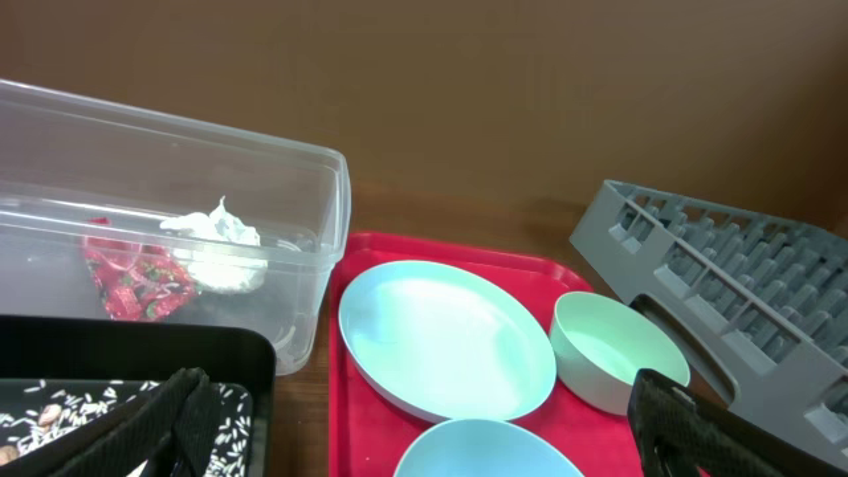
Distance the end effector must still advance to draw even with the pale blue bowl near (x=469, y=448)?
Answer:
0.102 meters
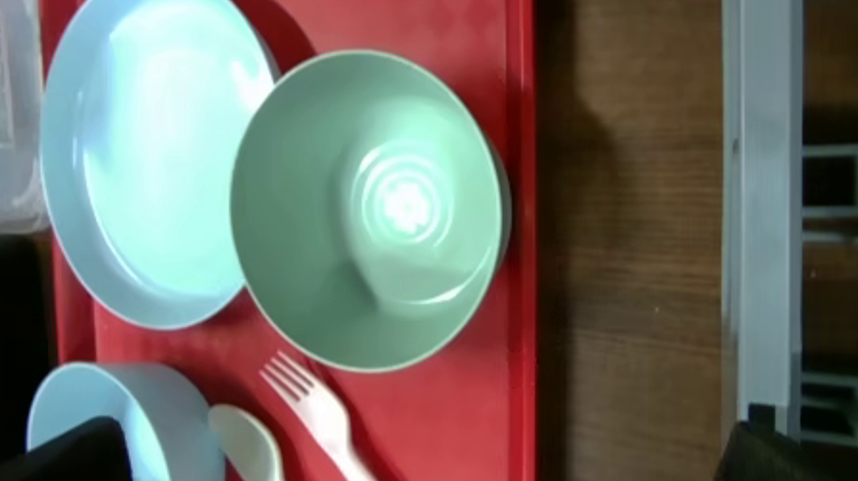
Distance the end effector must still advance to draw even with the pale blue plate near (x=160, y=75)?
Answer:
0.267 meters
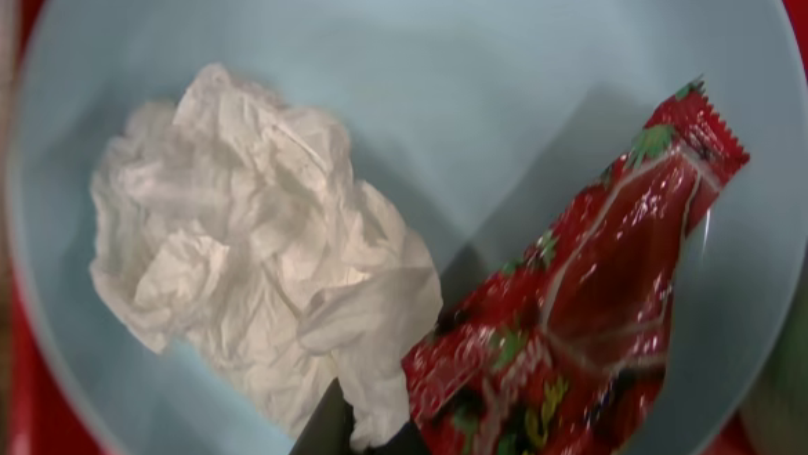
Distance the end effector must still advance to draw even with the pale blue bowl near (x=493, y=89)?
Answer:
0.057 meters
